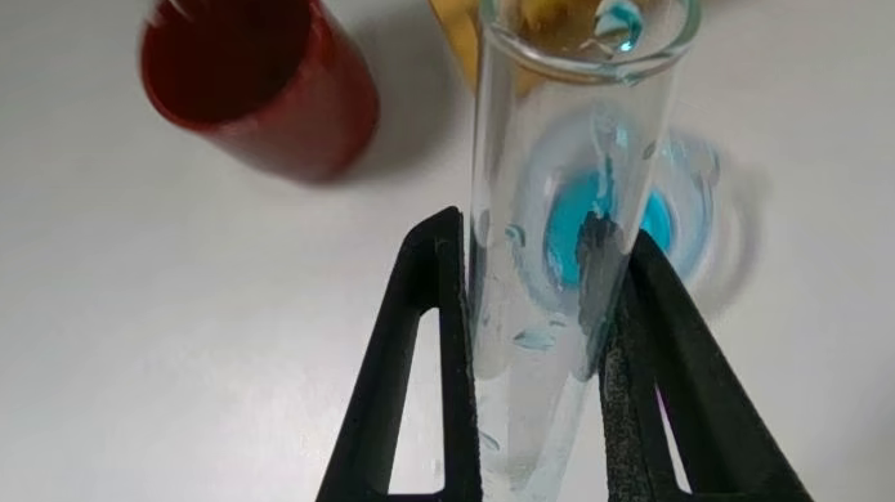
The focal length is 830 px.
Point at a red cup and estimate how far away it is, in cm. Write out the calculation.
Position in the image: (254, 68)
Edges: (158, 2), (377, 121)
Span in pixels = √((377 - 158)² + (121 - 2)²) = 249 px
Real span ≈ 10.7 cm
Depth = focal length × real span / span in pixels = 830 × 10.7 / 249 = 35.7 cm
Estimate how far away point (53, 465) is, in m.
0.422
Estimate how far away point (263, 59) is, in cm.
38.7
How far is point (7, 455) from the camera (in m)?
0.430
